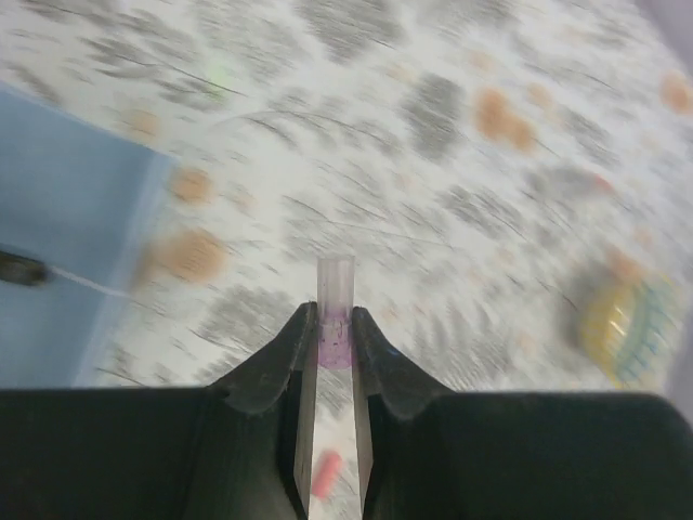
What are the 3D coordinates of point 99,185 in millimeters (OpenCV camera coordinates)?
(-114, -37, 201)

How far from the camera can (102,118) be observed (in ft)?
0.673

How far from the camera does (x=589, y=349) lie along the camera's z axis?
1.367ft

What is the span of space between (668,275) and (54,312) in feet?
2.187

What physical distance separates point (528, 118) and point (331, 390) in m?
0.279

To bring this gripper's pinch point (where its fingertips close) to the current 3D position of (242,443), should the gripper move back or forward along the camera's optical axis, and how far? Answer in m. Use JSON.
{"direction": "back", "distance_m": 0.102}

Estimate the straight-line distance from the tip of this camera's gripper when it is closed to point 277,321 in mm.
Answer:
131

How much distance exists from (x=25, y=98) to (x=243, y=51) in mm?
108

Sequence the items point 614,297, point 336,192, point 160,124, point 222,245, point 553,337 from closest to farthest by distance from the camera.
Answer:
point 160,124, point 222,245, point 336,192, point 614,297, point 553,337

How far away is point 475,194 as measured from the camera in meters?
0.344

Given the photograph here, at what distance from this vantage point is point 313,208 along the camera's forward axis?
0.273 metres

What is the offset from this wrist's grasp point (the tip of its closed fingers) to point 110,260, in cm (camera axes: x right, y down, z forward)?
(-11.2, -2.0, 6.0)

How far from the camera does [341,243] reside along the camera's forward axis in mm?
287

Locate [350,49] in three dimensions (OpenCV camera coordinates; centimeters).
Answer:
(0.8, -13.6, 26.7)

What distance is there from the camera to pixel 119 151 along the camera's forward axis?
0.668ft

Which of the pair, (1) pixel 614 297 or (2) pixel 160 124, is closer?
(2) pixel 160 124

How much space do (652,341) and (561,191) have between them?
0.671 feet

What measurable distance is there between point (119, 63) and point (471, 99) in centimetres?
24.3

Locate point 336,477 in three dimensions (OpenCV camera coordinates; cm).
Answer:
(-0.1, 16.1, 32.0)

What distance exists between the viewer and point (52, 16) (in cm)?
19.0

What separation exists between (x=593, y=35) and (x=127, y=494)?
19.46 inches

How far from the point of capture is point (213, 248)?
0.245 m

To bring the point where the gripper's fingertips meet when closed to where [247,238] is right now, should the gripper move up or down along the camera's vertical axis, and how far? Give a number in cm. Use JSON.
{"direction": "up", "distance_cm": 3.3}

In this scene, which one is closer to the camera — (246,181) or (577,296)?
(246,181)

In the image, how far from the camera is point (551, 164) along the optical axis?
15.23 inches

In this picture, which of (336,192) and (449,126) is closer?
(336,192)

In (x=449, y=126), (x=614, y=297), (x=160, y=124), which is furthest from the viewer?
(x=614, y=297)
